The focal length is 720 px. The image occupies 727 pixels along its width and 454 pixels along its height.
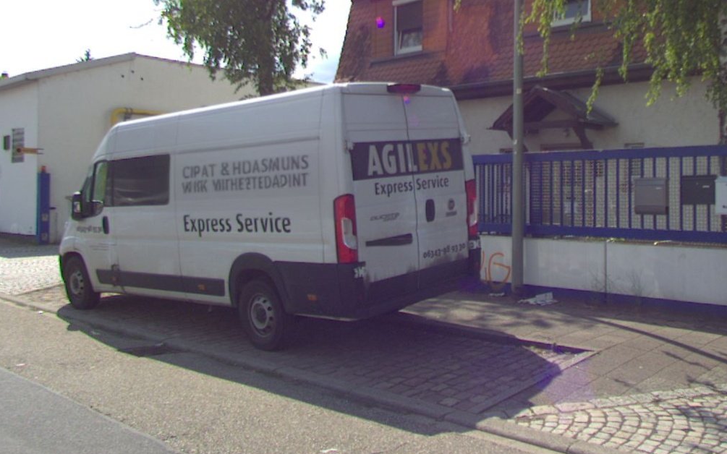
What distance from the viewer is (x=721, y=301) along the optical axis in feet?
24.8

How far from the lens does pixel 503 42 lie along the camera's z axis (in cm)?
1486

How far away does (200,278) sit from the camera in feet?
26.2

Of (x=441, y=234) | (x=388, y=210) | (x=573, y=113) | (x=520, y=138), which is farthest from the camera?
(x=573, y=113)

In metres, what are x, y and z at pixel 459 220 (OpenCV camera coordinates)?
(1.03, -0.07, 7.57)

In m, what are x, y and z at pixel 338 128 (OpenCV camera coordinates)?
(-0.21, -0.85, 6.37)

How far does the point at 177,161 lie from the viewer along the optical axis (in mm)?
8282

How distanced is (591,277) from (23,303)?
826 centimetres

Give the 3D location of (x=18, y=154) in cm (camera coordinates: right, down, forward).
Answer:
(-958, -201, 2104)

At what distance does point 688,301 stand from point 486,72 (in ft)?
26.5

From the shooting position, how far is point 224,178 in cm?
753

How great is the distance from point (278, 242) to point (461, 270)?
1.93m

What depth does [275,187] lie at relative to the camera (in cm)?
699

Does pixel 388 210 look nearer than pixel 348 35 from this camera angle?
Yes

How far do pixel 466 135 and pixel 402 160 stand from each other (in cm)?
108

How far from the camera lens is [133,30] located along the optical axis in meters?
14.6

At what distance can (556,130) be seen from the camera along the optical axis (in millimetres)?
13252

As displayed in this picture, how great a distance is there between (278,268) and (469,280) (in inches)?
80.7

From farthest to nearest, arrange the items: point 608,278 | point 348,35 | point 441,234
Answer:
point 348,35 → point 608,278 → point 441,234

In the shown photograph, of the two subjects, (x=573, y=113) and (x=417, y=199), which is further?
(x=573, y=113)

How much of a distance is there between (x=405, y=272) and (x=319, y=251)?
0.90 metres

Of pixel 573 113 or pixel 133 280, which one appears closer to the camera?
pixel 133 280

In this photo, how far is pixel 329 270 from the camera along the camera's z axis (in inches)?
257
